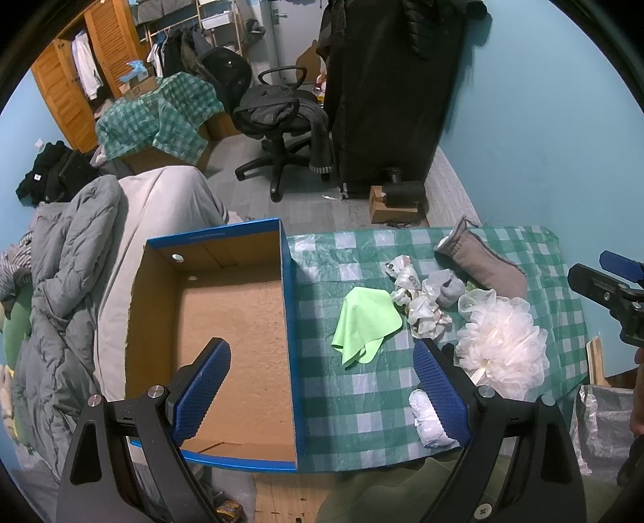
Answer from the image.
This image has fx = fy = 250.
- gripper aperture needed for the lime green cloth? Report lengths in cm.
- 8.2 cm
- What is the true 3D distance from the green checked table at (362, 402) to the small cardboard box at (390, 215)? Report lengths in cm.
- 109.9 cm
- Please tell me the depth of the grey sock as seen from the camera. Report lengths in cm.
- 33.9 cm
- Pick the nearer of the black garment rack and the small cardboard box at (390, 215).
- the black garment rack
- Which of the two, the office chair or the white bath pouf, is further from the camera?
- the office chair
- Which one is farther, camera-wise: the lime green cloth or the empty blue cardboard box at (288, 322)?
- the lime green cloth
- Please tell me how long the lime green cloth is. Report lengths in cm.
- 11.6 cm
